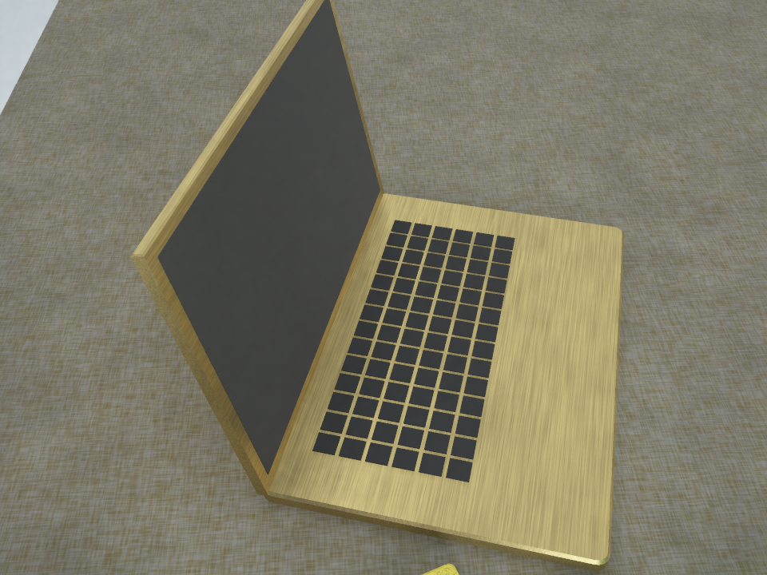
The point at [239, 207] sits 20.7 inches from the camera.
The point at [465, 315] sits 26.9 inches from the camera.
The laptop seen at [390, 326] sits 26.5 inches from the camera.
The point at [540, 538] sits 21.2 inches from the camera.
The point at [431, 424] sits 23.8 inches from the camera.
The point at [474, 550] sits 21.5 inches from the camera.
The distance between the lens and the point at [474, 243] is 29.5 inches.
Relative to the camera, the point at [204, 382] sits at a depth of 19.4 inches.
